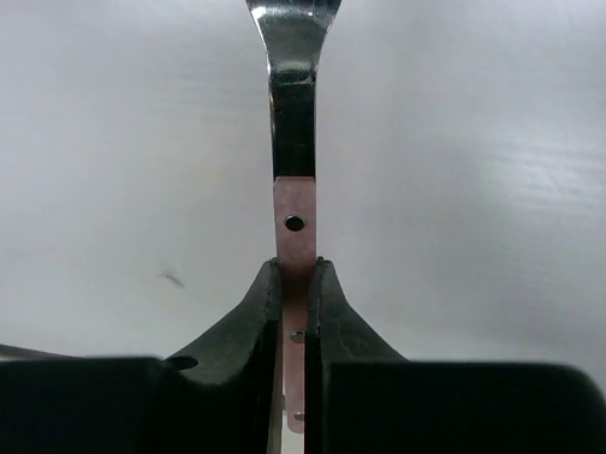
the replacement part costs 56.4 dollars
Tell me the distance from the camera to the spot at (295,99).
It's 11.8 cm away.
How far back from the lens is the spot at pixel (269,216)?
Approximately 24.1 cm.
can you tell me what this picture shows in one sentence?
a gripper is holding a metal utensil by its pinkish, riveted handle above a pale, smooth surface.
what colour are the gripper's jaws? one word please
black
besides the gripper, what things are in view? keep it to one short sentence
there's a shiny metal utensil with a pinkish handle, and a pale surface behind it.
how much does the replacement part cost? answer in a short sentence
it costs 56.4 dollars.
